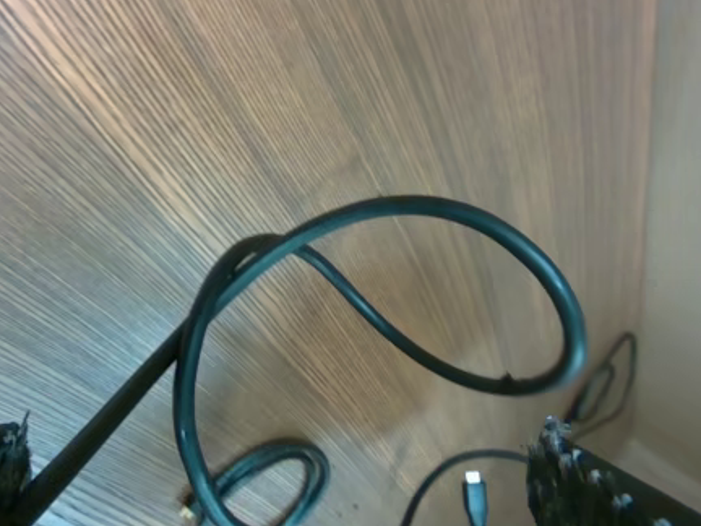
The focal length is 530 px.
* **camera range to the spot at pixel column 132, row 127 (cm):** 20.2
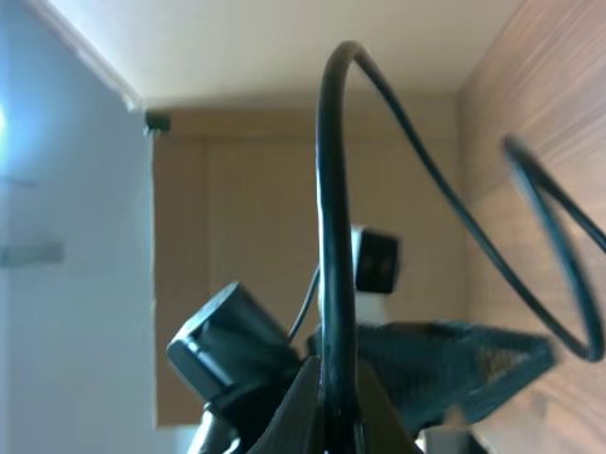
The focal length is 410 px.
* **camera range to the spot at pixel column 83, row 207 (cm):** 236.5
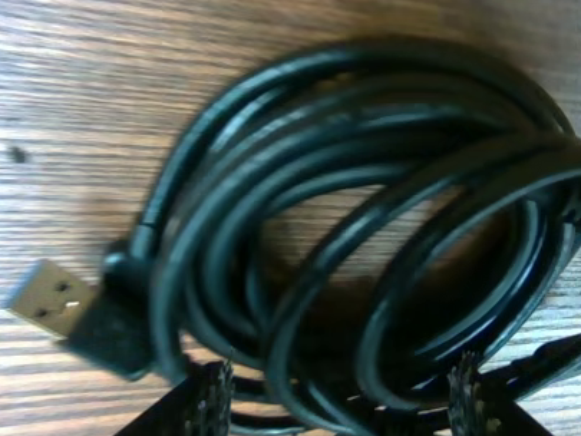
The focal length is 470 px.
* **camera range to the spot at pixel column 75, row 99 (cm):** 9.5
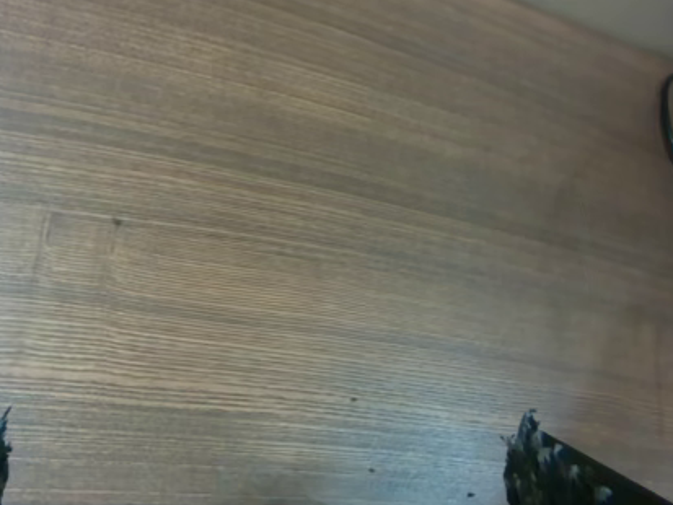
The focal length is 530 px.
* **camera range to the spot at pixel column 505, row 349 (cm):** 40.3
